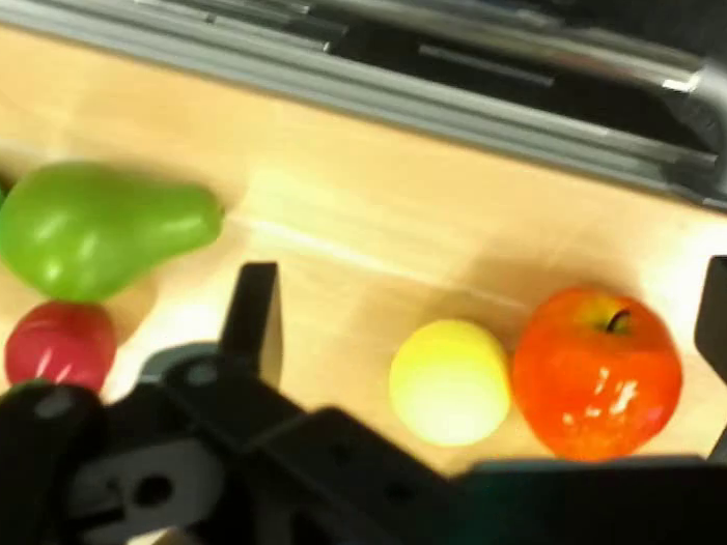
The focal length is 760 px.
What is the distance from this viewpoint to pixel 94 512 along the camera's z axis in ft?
0.34

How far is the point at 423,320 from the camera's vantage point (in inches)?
15.03

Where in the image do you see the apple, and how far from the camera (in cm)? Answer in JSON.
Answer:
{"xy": [596, 377], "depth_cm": 30.7}

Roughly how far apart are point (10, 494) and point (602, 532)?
0.216ft

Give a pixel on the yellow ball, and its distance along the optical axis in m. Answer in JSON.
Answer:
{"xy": [450, 381], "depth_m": 0.354}

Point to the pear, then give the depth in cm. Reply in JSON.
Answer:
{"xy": [87, 230], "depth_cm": 31.9}

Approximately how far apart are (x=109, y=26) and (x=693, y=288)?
0.972ft

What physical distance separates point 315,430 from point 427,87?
0.28 meters

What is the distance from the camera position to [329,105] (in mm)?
345

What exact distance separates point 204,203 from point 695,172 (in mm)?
220

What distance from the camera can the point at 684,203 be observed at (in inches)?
13.04

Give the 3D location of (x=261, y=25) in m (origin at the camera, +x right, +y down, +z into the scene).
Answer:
(-0.048, -0.118, 0.362)

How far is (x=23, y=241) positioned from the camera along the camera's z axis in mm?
322

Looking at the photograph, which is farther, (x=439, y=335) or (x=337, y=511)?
(x=439, y=335)

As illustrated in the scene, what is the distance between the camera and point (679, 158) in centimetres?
33.8

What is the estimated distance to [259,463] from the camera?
9.1 centimetres

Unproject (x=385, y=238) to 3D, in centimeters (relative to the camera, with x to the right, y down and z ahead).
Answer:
(1.1, -1.6, 37.0)

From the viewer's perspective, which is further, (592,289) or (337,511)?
(592,289)

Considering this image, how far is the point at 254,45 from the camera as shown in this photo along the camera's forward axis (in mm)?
356
